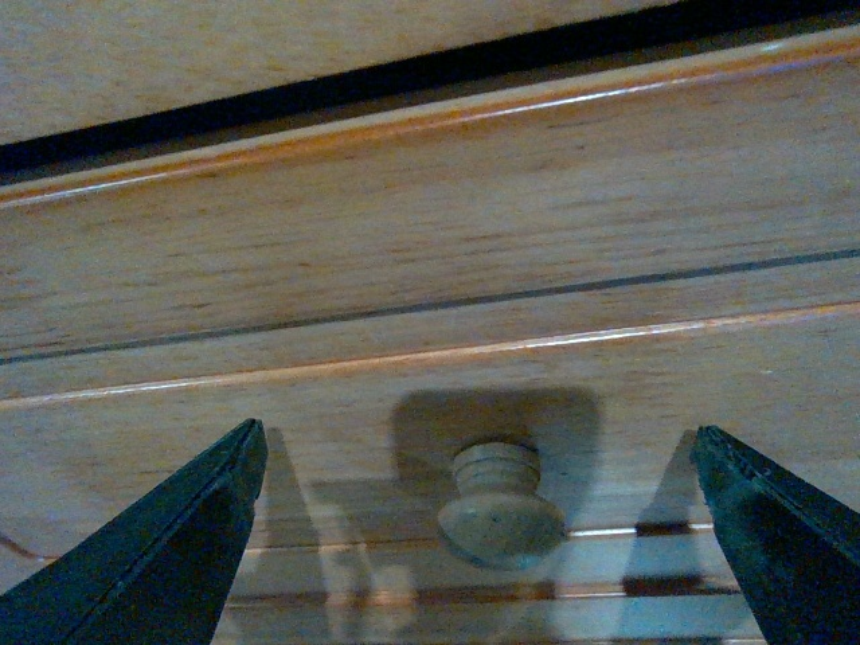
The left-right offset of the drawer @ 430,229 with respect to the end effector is 1 centimeter left.
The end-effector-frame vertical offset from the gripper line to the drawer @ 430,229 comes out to 4 centimeters up.
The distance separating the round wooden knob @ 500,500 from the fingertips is 1 centimeter.
